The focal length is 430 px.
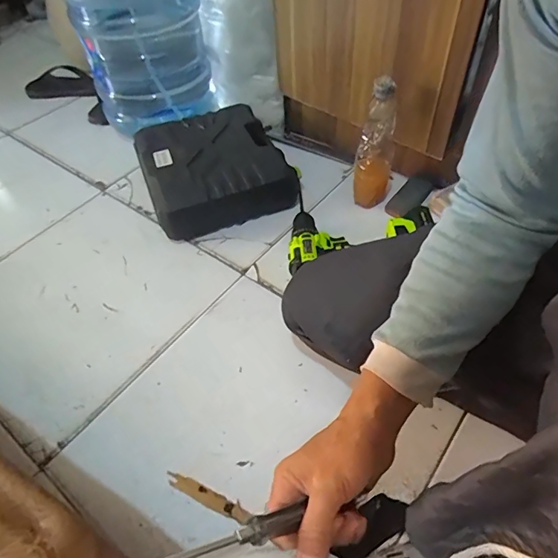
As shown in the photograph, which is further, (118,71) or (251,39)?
(251,39)

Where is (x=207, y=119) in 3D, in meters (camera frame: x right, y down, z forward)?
(-0.148, -0.333, 0.896)

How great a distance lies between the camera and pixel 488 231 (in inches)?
15.23

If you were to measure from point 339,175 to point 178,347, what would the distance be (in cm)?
48.2

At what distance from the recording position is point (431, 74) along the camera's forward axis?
660mm

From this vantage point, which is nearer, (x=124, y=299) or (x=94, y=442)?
(x=94, y=442)

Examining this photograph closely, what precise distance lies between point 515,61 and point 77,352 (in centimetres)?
63.6

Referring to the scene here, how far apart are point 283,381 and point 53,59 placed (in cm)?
156.7

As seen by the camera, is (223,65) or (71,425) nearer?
(71,425)

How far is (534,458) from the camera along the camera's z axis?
0.163m

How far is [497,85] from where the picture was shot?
320 millimetres

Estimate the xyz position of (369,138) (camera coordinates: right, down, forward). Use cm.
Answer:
(15.1, -23.6, 71.9)

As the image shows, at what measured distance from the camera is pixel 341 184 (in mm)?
869

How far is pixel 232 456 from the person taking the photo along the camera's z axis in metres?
0.546

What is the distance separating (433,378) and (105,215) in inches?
27.04

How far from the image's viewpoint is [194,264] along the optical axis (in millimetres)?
749

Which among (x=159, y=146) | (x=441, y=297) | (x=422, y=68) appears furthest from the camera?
(x=159, y=146)

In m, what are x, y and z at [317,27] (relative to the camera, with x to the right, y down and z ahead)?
(0.069, -0.452, 0.770)

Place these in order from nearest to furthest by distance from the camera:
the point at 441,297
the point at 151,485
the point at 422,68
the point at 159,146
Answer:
the point at 441,297, the point at 151,485, the point at 422,68, the point at 159,146

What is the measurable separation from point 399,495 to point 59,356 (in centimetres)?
50.8

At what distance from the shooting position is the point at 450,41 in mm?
617

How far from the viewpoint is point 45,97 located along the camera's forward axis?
1070mm

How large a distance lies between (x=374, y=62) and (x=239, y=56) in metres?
0.407
